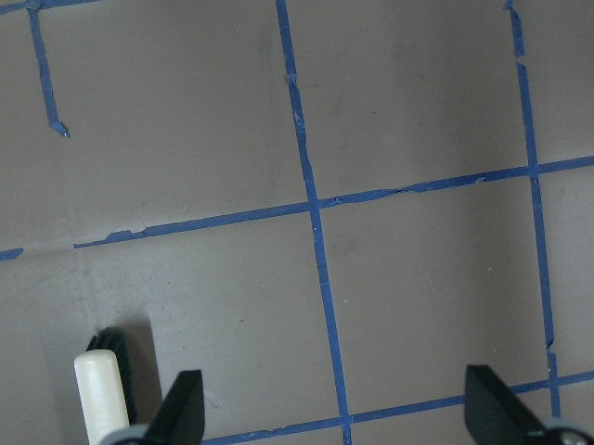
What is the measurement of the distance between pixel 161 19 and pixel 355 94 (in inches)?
8.16

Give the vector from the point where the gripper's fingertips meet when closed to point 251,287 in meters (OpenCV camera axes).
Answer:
(-0.061, 0.012, 0.297)

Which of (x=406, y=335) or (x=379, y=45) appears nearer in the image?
(x=379, y=45)

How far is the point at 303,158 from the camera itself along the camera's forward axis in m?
0.45

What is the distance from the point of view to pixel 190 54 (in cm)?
43.2

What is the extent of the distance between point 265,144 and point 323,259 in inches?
5.29

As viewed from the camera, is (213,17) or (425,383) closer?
(213,17)

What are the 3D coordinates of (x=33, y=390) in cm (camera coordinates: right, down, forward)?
(-28.2, 17.9, 45.6)

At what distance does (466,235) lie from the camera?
0.46m

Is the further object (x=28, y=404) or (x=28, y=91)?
(x=28, y=404)

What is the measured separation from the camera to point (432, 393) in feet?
1.57

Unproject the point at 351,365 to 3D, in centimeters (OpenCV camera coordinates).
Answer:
(5.7, 15.6, 47.0)

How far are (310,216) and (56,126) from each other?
0.27 m

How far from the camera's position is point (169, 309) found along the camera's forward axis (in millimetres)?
454

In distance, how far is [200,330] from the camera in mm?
458

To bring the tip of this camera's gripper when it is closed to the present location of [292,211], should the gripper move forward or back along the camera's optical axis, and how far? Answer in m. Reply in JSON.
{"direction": "forward", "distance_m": 0.291}

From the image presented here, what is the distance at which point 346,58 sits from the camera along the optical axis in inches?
17.31

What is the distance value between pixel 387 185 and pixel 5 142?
39.1cm

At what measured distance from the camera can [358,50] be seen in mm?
440

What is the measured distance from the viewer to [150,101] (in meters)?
0.43

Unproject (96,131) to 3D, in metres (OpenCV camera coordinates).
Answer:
(-0.203, -0.092, 0.434)

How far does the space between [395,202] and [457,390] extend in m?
0.22

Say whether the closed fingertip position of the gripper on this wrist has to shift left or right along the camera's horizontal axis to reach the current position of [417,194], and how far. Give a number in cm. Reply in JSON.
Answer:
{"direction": "right", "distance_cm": 11.3}

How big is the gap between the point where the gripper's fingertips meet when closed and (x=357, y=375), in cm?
33.4

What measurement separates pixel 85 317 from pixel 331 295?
0.850 feet
